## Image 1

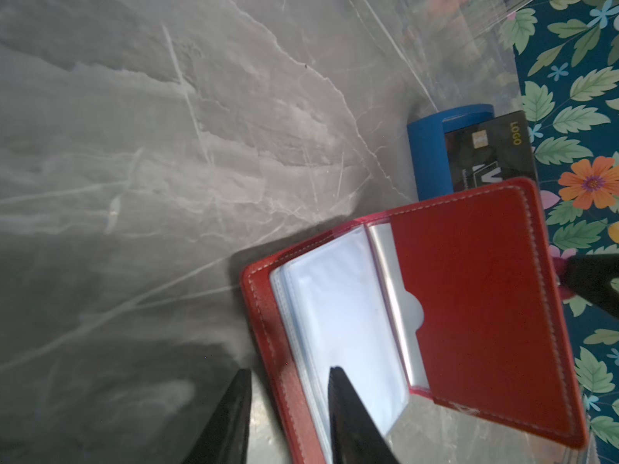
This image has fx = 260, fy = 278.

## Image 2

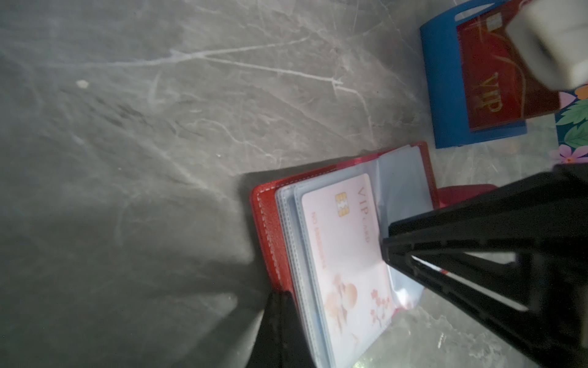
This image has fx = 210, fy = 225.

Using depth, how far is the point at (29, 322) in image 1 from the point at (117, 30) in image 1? 3.7 inches.
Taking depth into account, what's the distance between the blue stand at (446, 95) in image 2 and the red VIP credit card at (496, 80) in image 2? 1.4 inches.
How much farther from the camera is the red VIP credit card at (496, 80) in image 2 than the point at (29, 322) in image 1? 4.0 inches.
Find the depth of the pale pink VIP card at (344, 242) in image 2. 4.5 inches.
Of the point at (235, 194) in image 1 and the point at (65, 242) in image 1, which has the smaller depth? The point at (65, 242) in image 1.
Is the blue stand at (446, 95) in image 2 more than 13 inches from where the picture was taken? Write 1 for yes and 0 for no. 0
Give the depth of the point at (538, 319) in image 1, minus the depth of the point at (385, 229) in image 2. -0.9 inches.
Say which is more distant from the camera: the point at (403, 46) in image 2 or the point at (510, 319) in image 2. The point at (403, 46) in image 2.
